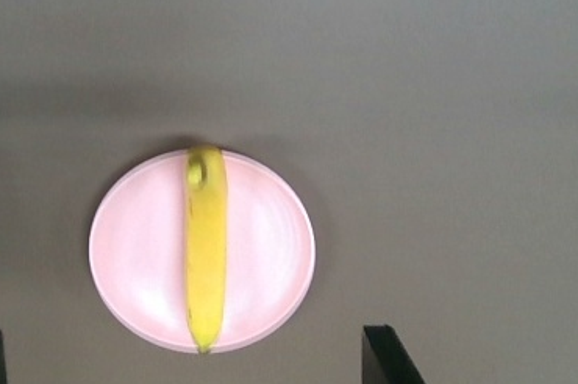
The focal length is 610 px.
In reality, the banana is 3.5 cm wide.
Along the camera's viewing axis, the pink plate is 54.1 cm out.
